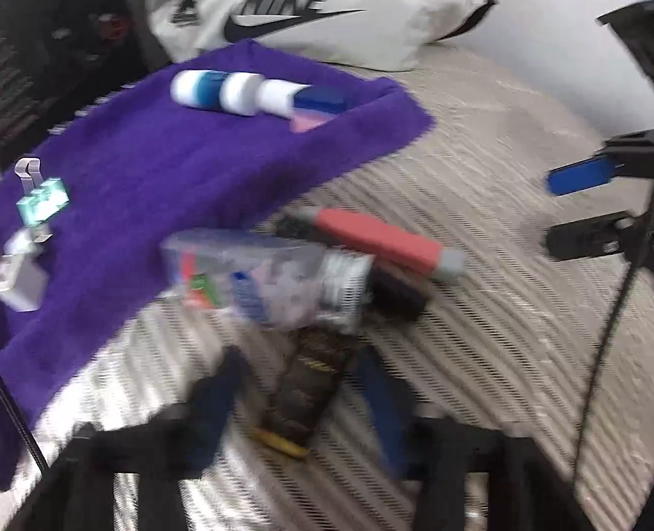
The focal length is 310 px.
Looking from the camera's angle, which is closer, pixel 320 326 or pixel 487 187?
pixel 320 326

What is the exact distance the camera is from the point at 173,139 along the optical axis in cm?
20.4

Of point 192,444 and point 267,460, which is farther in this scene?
point 267,460

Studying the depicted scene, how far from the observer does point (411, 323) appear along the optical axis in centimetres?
13.7

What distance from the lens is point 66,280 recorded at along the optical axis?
0.137 meters

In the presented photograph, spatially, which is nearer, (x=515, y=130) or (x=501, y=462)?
(x=501, y=462)

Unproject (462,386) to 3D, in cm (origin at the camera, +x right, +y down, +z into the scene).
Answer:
(6.3, 5.4, 12.1)

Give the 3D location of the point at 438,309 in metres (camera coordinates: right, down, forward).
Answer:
(0.055, 0.021, 0.142)

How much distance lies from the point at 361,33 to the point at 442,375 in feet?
1.027

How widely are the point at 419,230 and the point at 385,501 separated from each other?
138 mm

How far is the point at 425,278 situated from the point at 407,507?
0.358 ft

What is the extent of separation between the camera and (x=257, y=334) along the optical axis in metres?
0.133

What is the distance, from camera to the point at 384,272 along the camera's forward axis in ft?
0.439

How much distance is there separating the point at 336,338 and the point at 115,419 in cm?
11.3

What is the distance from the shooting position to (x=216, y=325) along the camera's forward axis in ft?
0.440

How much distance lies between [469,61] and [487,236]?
14.65 inches

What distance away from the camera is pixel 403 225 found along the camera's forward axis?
0.169 metres

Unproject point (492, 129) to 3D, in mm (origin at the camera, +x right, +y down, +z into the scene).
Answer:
(158, -128, 237)

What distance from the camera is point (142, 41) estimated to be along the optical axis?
0.226 metres

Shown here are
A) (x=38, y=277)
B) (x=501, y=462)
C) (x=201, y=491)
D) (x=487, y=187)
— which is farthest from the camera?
(x=487, y=187)

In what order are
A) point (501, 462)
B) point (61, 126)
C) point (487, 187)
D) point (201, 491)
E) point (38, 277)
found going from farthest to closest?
point (61, 126), point (487, 187), point (38, 277), point (201, 491), point (501, 462)

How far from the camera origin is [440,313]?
0.140 m

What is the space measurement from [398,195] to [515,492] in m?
0.164
